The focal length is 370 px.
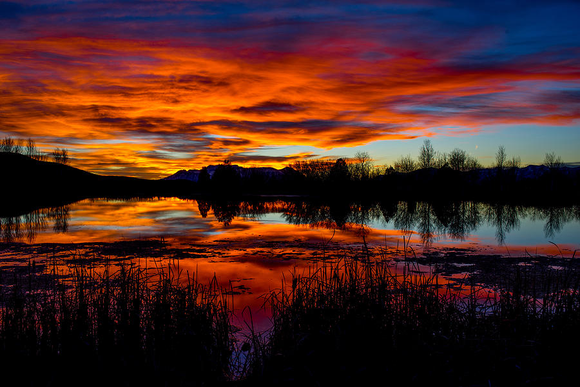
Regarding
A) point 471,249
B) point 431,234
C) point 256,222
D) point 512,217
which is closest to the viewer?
point 471,249

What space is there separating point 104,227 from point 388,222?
2341cm

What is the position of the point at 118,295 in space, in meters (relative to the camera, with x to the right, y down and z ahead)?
(-3.62, 2.17, 7.73)

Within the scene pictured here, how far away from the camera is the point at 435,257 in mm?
16141

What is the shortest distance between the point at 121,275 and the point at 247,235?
1569cm

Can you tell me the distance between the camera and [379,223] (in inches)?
1276

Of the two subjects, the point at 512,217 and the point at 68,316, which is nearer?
the point at 68,316

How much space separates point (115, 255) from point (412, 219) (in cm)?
2706

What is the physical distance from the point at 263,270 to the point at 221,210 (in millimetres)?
33014

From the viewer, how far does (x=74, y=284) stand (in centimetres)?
1091

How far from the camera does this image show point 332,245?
1962 cm

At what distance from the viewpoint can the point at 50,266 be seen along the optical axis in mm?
12242

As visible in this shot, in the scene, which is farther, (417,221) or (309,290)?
(417,221)

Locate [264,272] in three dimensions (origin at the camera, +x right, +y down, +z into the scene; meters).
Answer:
(-0.95, 2.95, 13.72)

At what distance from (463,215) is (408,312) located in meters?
37.7

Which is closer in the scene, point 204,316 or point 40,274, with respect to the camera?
point 204,316

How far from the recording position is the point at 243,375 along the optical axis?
6.10m

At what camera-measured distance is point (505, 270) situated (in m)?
13.3

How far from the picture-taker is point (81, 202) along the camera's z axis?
2677 inches

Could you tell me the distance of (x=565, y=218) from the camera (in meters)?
37.1

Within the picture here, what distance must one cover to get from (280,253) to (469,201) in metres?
64.0

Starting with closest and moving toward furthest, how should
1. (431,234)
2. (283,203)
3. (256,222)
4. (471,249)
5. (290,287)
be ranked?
(290,287) < (471,249) < (431,234) < (256,222) < (283,203)

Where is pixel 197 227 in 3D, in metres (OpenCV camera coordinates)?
(-7.17, 2.65, 28.36)
